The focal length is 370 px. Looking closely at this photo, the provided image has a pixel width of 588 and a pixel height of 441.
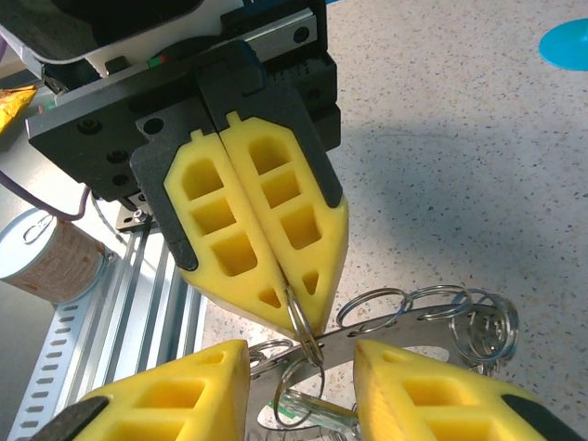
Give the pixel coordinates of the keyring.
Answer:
[434, 314]

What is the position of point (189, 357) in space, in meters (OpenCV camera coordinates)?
(-0.023, 0.030, 0.080)

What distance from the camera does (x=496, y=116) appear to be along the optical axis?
31.8cm

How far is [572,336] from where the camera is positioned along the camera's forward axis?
21.1cm

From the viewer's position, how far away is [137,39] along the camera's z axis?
0.112 meters

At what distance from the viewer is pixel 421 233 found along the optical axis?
278mm

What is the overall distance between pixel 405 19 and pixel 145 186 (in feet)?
1.478

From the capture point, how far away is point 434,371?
0.071 metres

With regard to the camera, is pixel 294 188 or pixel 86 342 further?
pixel 86 342

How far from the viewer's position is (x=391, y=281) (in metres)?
0.265

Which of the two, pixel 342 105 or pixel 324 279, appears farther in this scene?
pixel 342 105

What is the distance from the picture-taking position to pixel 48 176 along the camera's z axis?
498 mm

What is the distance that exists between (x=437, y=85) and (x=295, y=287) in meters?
0.335

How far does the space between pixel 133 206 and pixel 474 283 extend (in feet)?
0.714

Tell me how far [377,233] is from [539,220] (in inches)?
4.48

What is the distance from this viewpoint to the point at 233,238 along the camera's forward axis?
100 millimetres

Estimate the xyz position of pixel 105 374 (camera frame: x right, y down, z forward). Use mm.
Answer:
(-156, 127, 297)
